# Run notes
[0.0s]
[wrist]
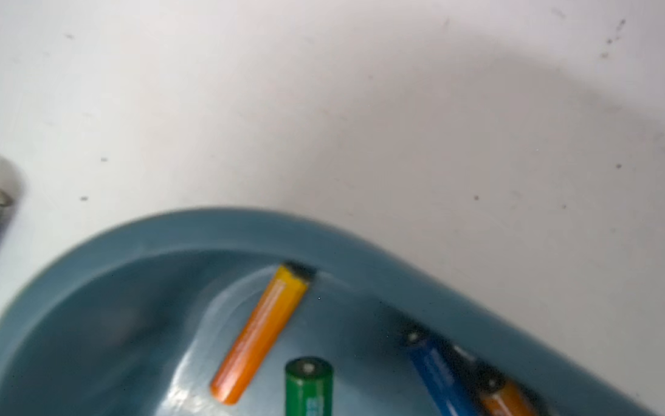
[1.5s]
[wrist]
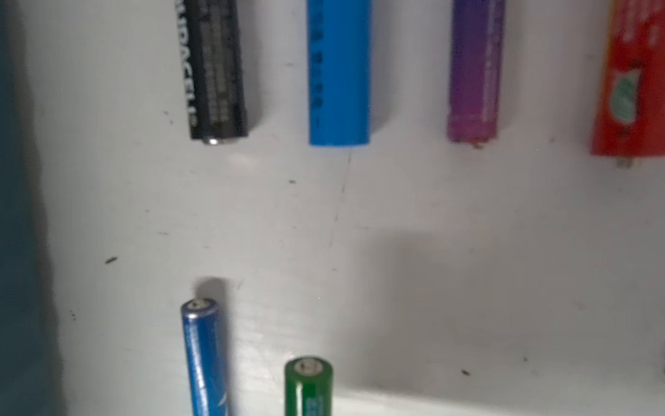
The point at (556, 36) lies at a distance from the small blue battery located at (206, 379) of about 11.2 centimetres.
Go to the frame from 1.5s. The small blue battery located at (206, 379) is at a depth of 10.8 centimetres.
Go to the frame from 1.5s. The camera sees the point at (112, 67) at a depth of 10.5 centimetres.
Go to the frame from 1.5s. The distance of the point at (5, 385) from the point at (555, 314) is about 14.4 centimetres.
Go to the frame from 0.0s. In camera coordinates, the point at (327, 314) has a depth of 11.6 centimetres.
